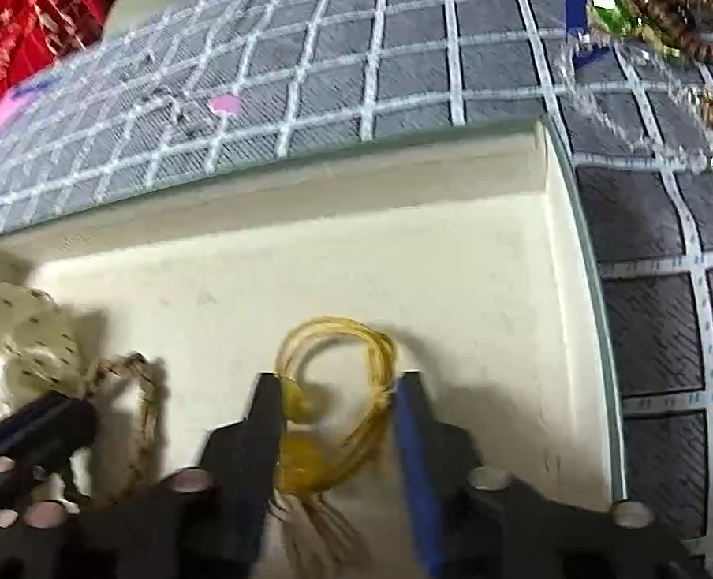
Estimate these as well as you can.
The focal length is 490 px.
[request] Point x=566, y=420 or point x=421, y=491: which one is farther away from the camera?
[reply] Point x=566, y=420.
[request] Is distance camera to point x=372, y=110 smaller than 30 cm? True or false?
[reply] true
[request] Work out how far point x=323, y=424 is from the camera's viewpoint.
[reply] I'd estimate 14.2 cm.
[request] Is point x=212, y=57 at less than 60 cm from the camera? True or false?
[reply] true
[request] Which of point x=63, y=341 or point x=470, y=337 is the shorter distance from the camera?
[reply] Going with point x=470, y=337.
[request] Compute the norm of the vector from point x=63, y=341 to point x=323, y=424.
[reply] roughly 11.8 cm
